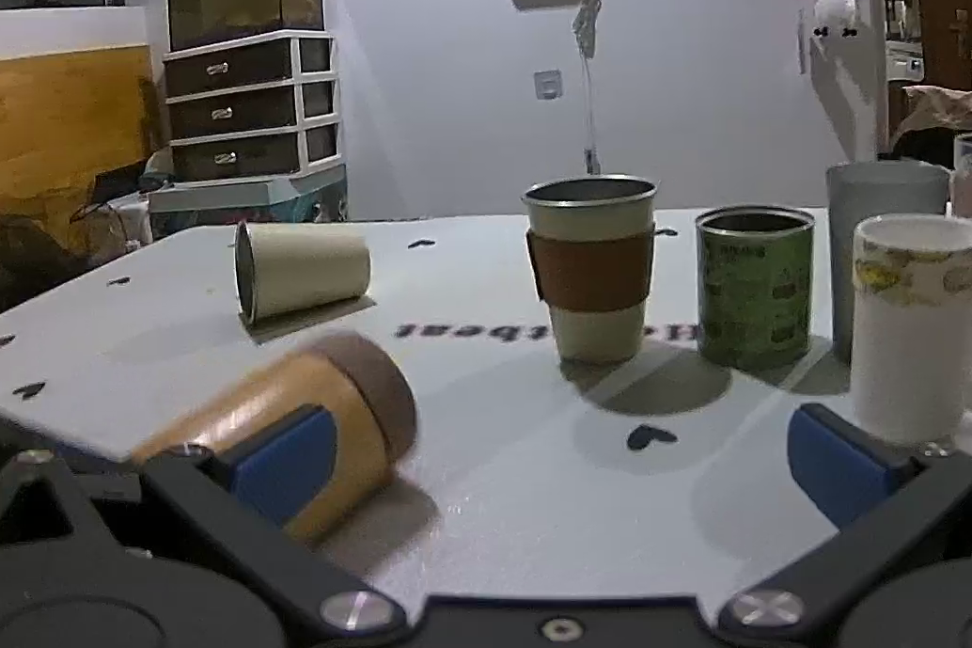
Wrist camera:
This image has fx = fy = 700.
Q: To bring the white paper cup near 916,326 to the sleeved steel cup near 591,279, is the motion to the right or to the left in the image?
A: left
Q: If the robot picked up the sleeved steel cup near 591,279, which horizontal direction would it need to carry it to reach the green tin near 756,284?
A: right
Q: The white paper cup near 916,326 is fixed in place. Closer to the camera or farther from it: which way does the sleeved steel cup near 591,279 have to go to reach it?
A: closer
Q: Please state how far the sleeved steel cup near 591,279 has to travel left/right, up/down and forward/back, in directions relative to the camera, to get to the grey tumbler near 874,190. I need it in cm.
A: right: 15.1, up: 4.9, back: 5.2
